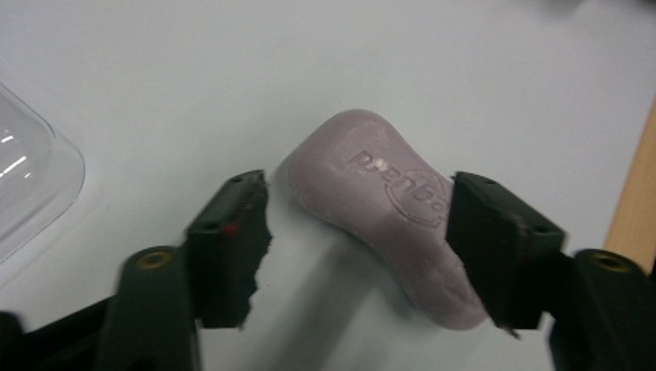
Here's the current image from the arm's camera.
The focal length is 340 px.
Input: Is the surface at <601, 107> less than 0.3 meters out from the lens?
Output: Yes
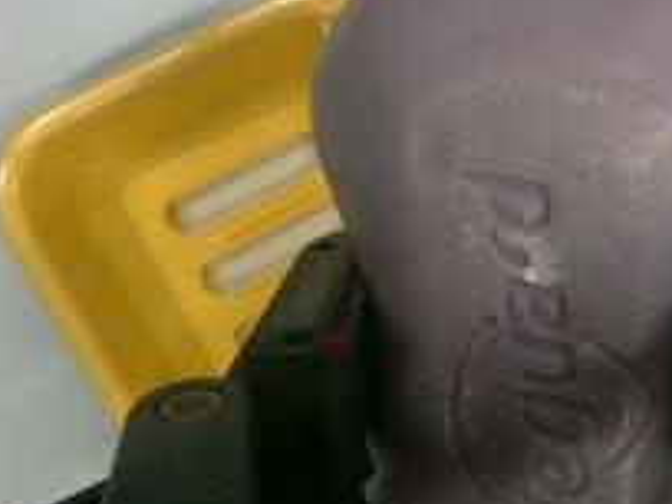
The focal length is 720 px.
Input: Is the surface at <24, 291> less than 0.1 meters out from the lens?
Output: No
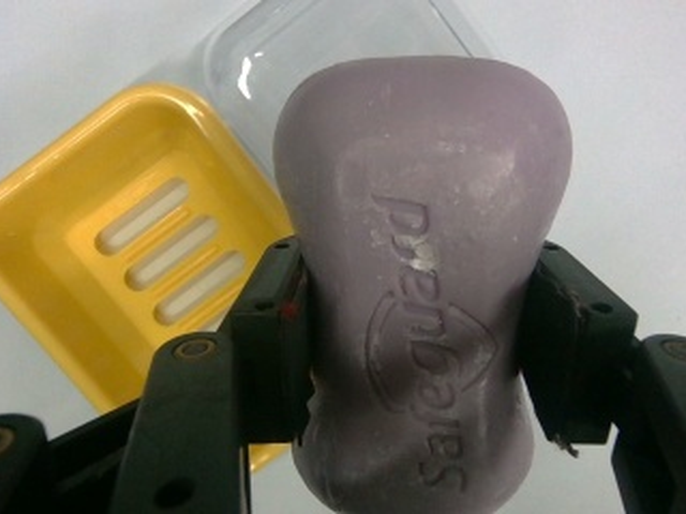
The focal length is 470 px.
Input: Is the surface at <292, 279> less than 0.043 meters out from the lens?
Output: No
